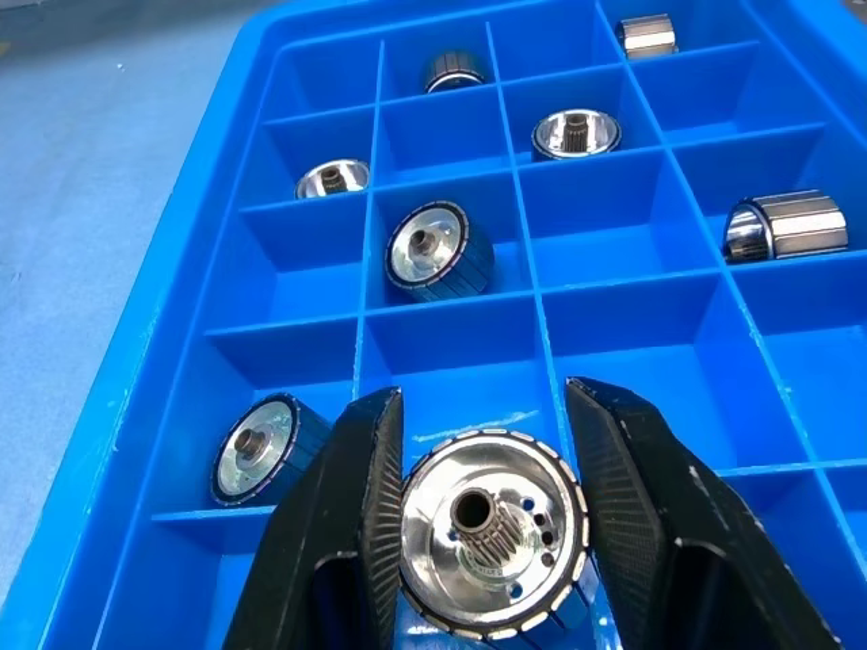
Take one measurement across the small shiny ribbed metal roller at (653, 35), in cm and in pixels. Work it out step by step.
True size ≈ 2.2 cm
Opposite edges: (619, 41), (674, 32)
Size in the image = √((674 - 619)² + (41 - 32)²) = 56 px
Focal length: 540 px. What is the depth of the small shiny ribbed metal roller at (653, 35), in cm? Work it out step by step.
Depth = focal length · true size / size in the image = 540 · 2.2 / 56 = 21.2 cm
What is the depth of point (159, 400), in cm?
13.9
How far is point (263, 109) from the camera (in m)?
0.22
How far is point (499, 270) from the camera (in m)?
0.20
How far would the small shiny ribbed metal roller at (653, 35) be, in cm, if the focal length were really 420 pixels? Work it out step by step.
Depth = focal length · true size / size in the image = 420 · 2.2 / 56 = 16.5 cm
